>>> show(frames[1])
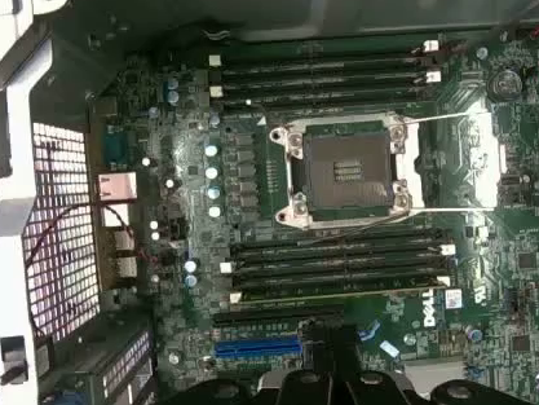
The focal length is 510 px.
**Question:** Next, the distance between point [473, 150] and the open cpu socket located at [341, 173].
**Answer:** 9 cm

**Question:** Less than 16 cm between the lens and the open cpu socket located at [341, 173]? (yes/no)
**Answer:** no

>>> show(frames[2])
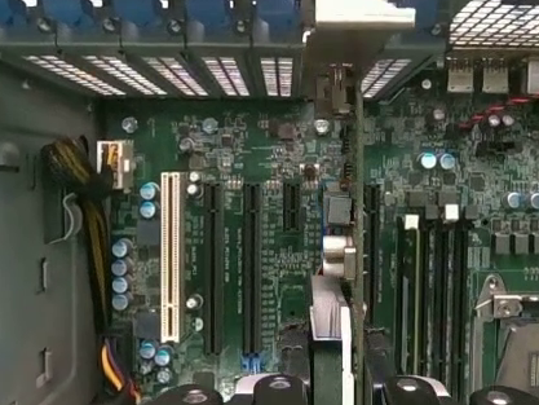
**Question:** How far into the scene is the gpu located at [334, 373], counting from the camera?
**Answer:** 13 cm

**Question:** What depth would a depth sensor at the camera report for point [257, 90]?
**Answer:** 24 cm

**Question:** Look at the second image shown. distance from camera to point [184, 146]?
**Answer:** 26 cm

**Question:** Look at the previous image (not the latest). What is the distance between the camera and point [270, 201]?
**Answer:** 35 cm

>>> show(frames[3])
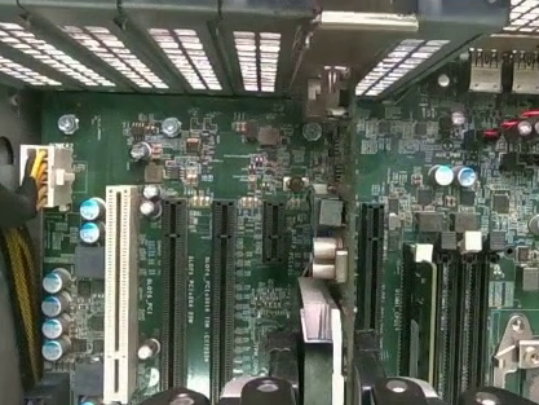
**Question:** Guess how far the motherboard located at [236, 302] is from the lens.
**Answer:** 22 cm

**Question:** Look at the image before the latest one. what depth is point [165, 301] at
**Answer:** 26 cm

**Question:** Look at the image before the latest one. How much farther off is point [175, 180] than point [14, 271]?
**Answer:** 6 cm

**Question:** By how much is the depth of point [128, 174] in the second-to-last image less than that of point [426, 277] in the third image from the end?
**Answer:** 8 cm

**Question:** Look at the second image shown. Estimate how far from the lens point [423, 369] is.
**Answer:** 27 cm

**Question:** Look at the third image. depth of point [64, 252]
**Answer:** 21 cm

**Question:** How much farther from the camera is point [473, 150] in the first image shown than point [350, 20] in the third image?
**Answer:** 23 cm

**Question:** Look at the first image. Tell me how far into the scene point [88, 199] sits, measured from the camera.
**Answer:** 32 cm

